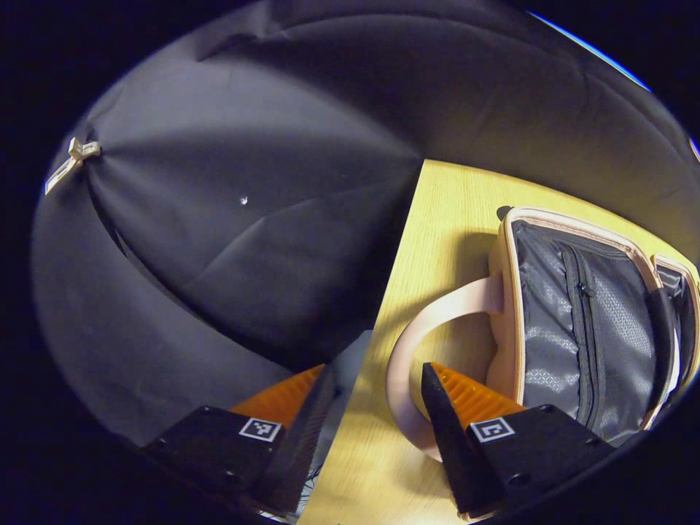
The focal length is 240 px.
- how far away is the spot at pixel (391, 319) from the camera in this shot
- approximately 209 mm
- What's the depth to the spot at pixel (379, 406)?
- approximately 157 mm
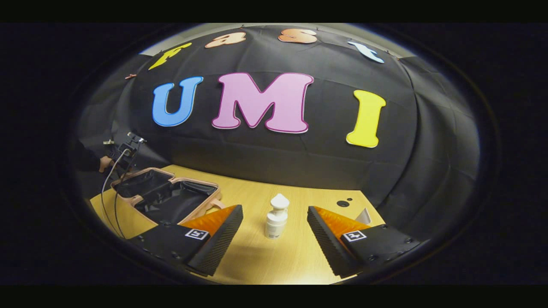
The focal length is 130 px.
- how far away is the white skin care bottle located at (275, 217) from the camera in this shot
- approximately 248 mm
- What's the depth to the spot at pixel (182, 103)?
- approximately 437 mm
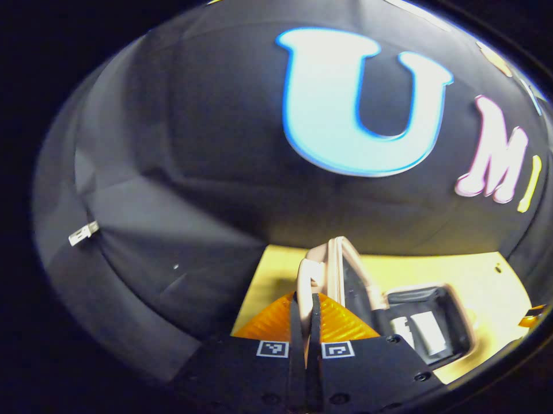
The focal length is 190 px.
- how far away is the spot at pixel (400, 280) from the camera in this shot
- approximately 442 mm
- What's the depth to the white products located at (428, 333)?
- approximately 232 mm
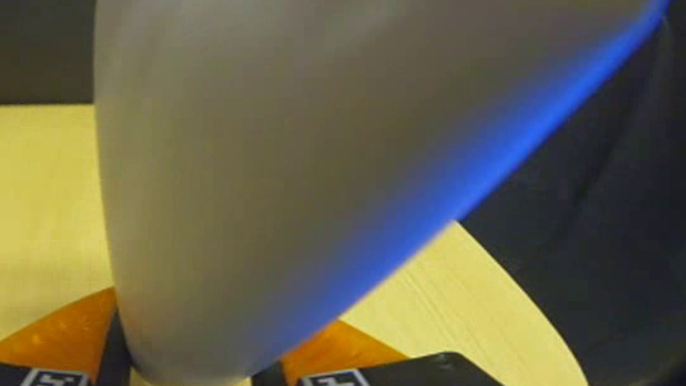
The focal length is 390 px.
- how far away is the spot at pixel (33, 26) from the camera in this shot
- approximately 252 mm
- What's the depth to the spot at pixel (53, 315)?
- approximately 90 mm
